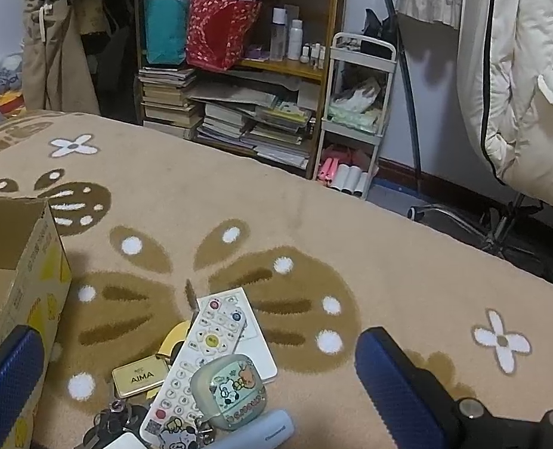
**For my depth test, please say which of the surface at 170,52 and the surface at 432,121 is the farther object.**
the surface at 432,121

**Tell me how far into the scene the surface at 422,341 sits, measured from the camera.**
around 14.2 in

**Work out whether the surface at 155,424 or the surface at 351,274 is the more distant one.**
the surface at 351,274

**When you look at this photo, can you tell me which of the two, the surface at 465,193 or the surface at 164,250, is positioned farther away from the camera that took it?**
the surface at 465,193

